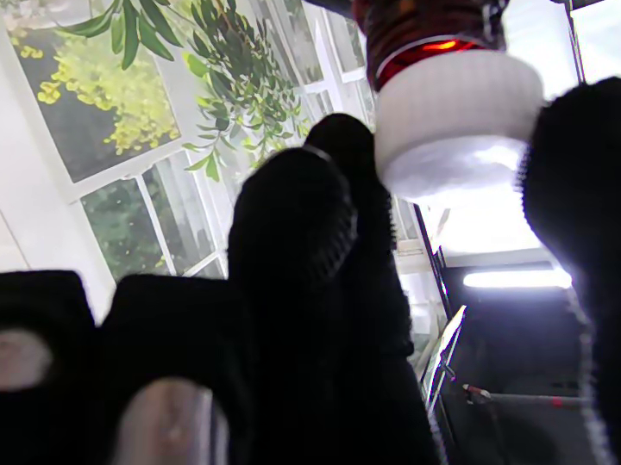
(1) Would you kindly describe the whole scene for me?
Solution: Dark, textured gripper fingers fill much of the foreground, near a translucent reddish container with a ridged white top. Behind them on the left is a bright picture or backdrop of white-framed windows with green leaves and yellow blossoms. On the right is a darker area with a bright, tube-like light.
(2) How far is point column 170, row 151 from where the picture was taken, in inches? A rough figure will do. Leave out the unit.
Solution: 25
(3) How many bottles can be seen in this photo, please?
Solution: Just one bottle.
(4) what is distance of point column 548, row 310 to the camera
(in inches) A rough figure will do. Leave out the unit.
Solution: 115
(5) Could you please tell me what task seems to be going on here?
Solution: The gripper seems to be holding or handling a small reddish-brown bottle.
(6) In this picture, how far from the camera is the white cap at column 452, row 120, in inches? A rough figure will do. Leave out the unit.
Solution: 3
